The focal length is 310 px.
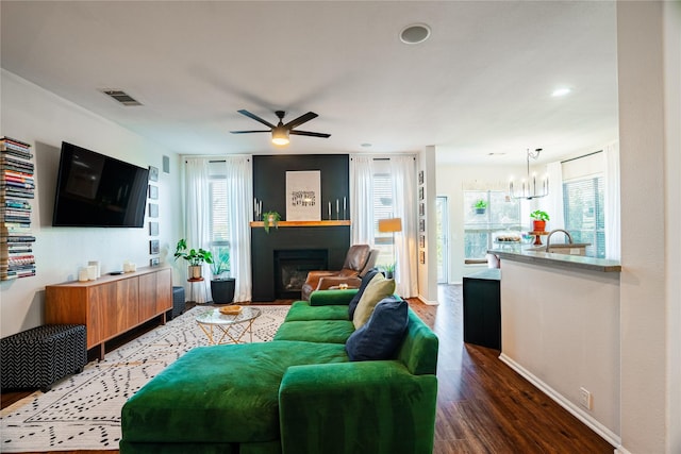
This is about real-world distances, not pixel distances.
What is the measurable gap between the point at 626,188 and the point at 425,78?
180cm

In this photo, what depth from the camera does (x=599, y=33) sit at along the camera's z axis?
86.7 inches

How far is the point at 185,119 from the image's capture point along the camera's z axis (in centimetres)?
382

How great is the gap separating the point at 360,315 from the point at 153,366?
215 centimetres

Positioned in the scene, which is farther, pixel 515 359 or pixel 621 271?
pixel 515 359

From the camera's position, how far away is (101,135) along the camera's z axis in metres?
3.79

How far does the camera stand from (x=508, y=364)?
290 cm

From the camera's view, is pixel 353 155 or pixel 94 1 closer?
pixel 94 1

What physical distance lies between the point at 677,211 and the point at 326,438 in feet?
6.58

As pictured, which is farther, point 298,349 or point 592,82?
point 592,82

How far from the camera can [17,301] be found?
8.96 ft

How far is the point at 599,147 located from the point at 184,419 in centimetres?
705

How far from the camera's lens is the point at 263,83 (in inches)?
113

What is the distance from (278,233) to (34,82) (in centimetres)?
360

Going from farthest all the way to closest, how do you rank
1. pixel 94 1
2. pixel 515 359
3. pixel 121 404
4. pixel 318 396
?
pixel 515 359
pixel 121 404
pixel 94 1
pixel 318 396

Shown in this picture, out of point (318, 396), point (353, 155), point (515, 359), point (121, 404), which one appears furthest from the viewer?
point (353, 155)

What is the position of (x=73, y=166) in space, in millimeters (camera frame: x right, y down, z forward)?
(-2768, -630, 3172)

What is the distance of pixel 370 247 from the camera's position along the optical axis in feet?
18.7

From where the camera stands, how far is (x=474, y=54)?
244 centimetres

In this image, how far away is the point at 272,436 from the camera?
151cm

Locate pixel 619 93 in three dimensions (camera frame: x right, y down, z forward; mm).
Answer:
(1562, -750, 1708)

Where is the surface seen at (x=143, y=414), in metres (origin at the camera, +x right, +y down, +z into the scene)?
(-0.95, 0.90, 1.47)

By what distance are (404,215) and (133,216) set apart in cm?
434
